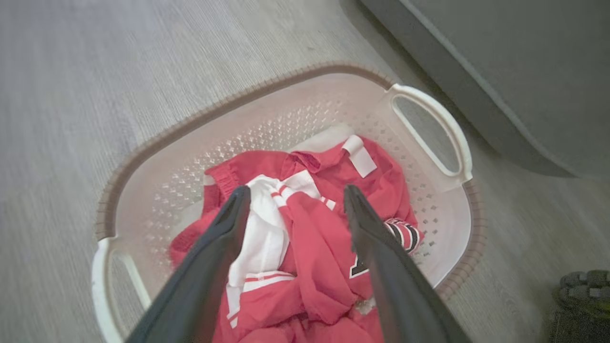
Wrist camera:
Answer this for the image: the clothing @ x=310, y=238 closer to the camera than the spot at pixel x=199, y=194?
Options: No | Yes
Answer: Yes
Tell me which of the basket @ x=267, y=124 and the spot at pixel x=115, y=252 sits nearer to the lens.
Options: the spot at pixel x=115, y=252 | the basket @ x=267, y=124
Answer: the spot at pixel x=115, y=252
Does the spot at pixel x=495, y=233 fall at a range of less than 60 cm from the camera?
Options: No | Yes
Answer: Yes
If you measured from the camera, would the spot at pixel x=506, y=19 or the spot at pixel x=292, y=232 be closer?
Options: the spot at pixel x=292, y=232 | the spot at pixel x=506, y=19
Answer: the spot at pixel x=292, y=232
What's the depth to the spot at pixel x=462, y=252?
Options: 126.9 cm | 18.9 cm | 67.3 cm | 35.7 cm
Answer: 18.9 cm
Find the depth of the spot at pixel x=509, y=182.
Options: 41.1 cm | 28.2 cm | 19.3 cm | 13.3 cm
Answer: 41.1 cm
